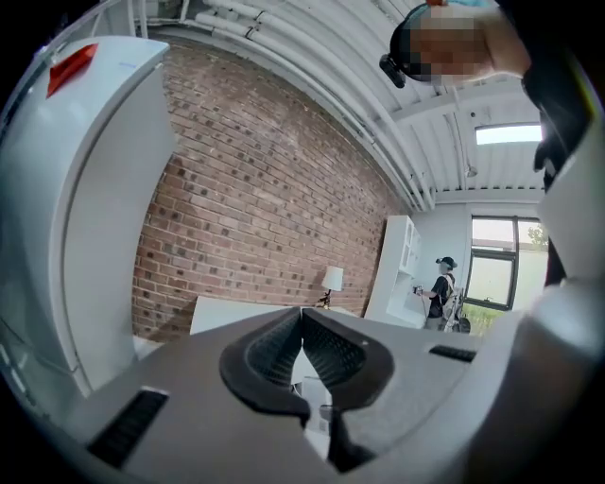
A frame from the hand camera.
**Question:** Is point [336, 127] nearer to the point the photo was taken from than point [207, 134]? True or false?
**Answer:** false

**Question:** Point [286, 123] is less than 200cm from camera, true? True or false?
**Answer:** true

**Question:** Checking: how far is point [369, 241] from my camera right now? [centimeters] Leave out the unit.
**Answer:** 157.3

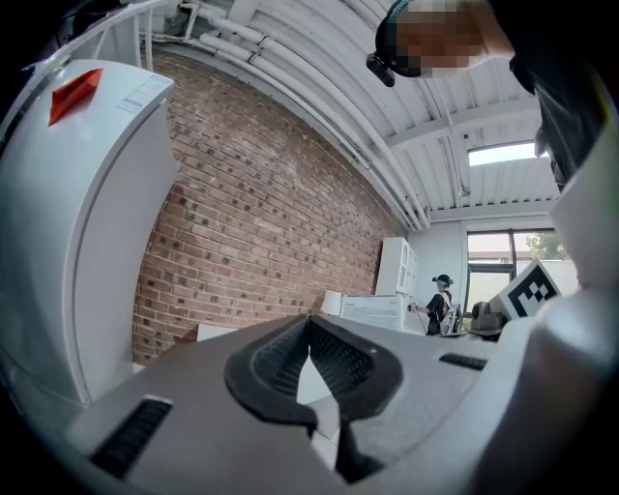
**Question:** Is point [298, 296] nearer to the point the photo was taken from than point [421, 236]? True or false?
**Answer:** true

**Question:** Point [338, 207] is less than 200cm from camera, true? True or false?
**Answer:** true

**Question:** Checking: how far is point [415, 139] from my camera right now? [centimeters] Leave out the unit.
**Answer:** 112.6

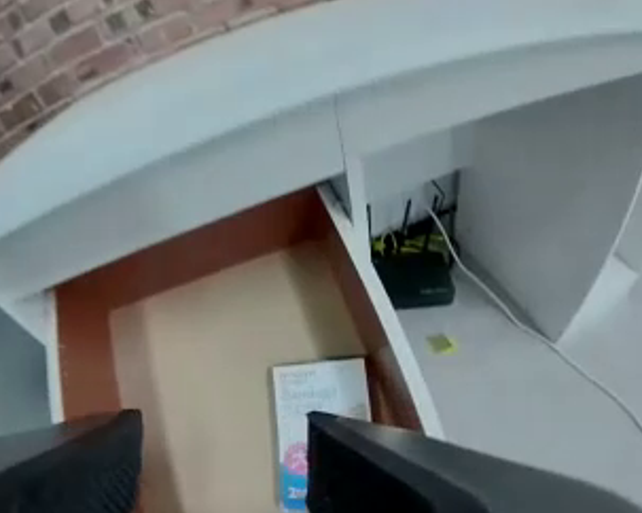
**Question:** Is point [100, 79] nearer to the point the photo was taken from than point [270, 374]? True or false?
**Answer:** false

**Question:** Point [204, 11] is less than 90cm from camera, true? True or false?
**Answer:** true

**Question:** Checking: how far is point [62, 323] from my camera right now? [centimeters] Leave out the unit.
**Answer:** 24.8

